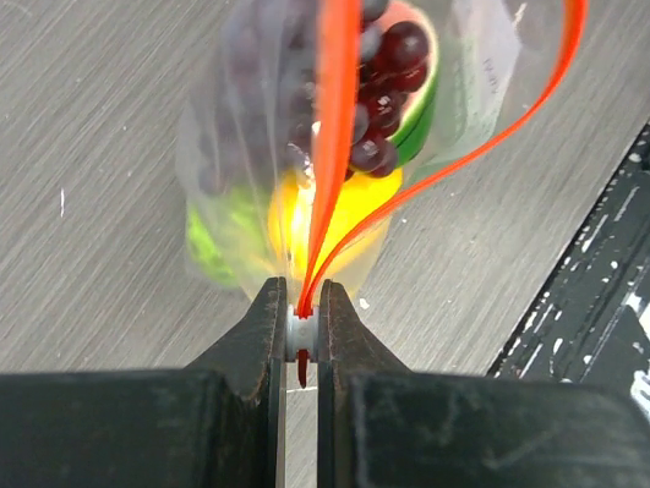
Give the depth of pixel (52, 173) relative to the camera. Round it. 0.40 m from the camera.
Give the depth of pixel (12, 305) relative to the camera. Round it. 0.38 m from the camera.
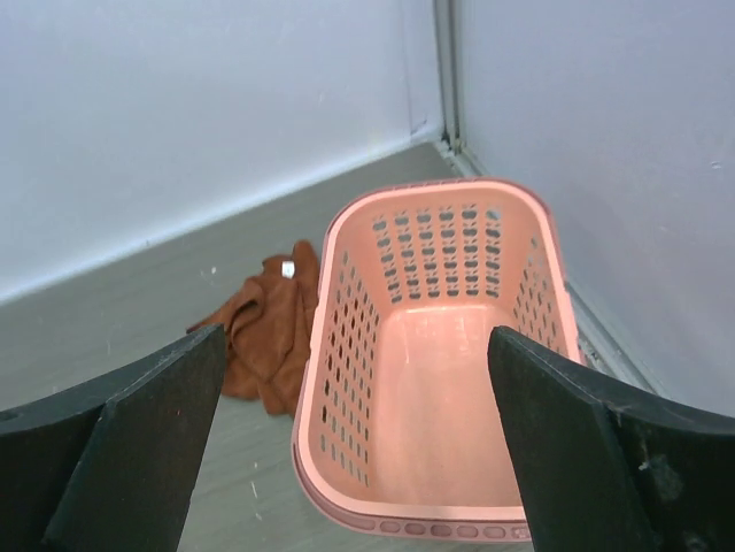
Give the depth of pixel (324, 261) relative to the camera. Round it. 0.40 m from the camera.
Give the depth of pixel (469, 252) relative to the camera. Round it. 0.47 m from the camera.
